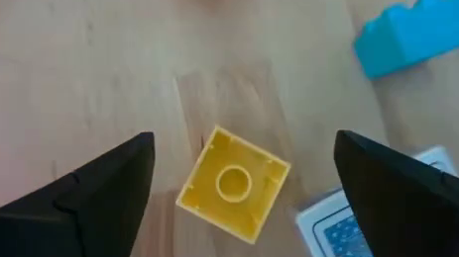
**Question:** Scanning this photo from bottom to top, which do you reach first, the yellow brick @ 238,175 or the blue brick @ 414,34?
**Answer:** the yellow brick

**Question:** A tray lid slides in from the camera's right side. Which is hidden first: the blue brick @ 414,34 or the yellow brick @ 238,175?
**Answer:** the blue brick

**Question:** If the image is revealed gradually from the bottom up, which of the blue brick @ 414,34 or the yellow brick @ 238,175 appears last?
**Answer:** the blue brick

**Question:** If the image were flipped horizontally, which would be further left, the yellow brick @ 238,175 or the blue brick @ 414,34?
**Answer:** the blue brick

